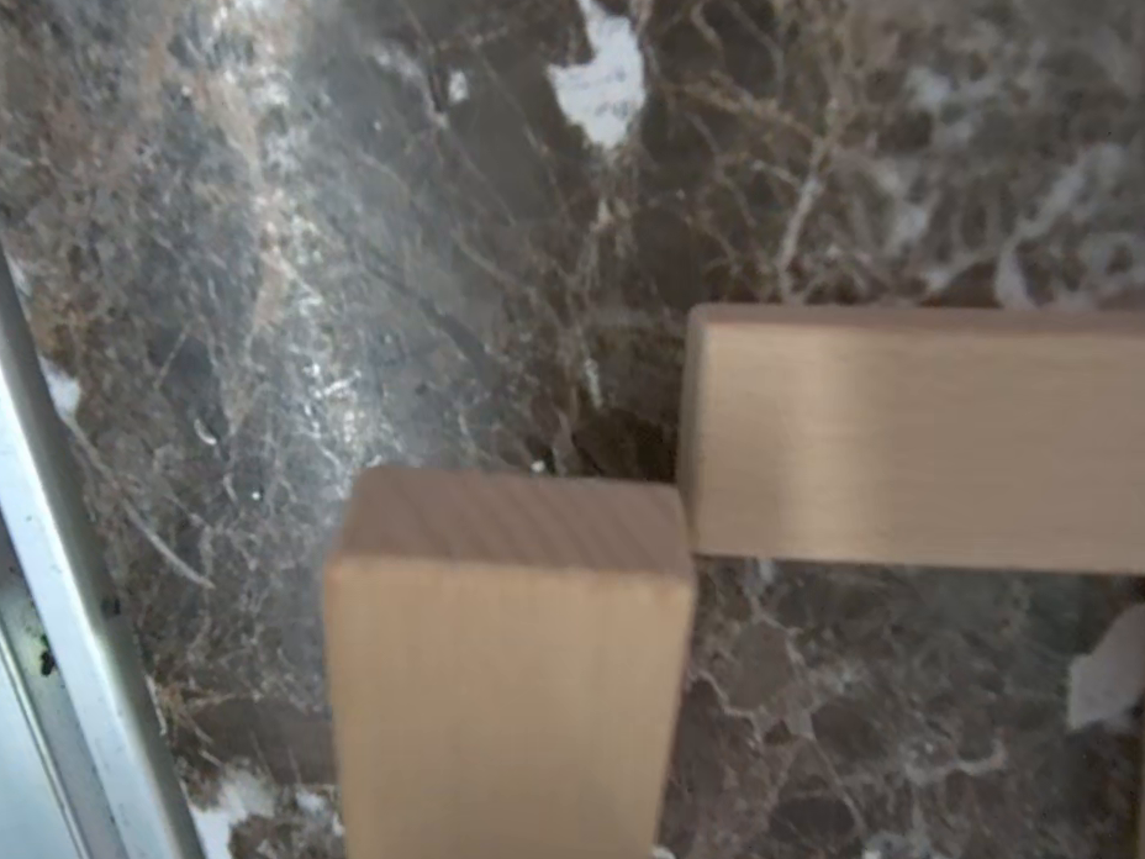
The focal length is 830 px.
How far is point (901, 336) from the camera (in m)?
0.100
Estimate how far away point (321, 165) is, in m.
0.113
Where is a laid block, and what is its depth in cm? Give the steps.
Location: (544, 738)
Opposite edges: (342, 805), (656, 830)
Apparent size = √((656 − 342)² + (830 − 805)²) = 315 px
Real size ≈ 3.1 cm
Depth = focal length × real size ÷ apparent size = 830 × 3.1 ÷ 315 = 8.2 cm
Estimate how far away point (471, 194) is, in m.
0.113
